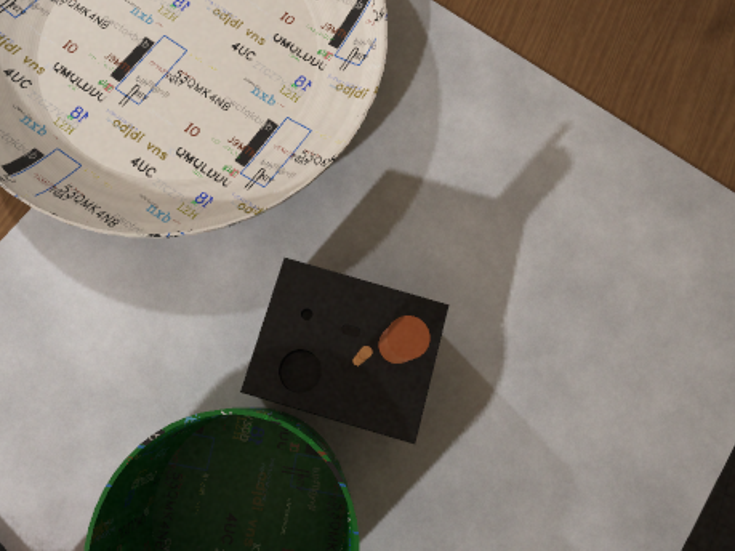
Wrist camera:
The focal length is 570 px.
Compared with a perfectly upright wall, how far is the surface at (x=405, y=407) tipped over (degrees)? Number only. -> 90
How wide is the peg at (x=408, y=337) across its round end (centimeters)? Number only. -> 1.8
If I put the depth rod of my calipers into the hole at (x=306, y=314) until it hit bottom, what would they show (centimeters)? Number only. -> 1.0
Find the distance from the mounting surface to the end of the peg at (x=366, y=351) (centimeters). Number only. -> 6.6
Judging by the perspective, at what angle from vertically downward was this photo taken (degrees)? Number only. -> 12
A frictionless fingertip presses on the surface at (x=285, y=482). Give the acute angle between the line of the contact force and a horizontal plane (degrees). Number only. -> 90
